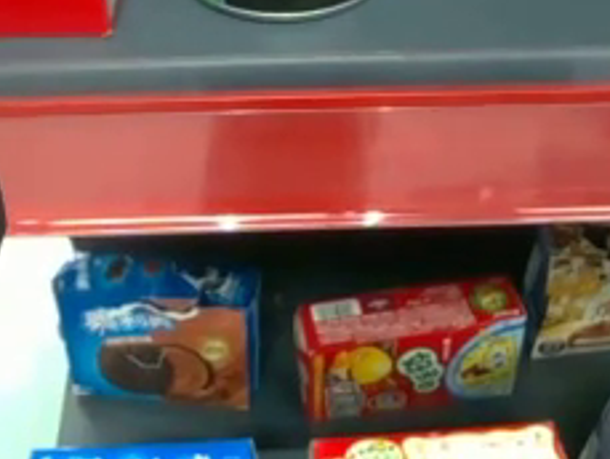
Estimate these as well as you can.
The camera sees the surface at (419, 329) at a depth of 55.8 cm.
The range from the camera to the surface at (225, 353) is 57.3 cm.
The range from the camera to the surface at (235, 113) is 24.5 cm.
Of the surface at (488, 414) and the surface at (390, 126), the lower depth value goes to the surface at (390, 126).
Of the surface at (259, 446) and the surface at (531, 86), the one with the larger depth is the surface at (259, 446).
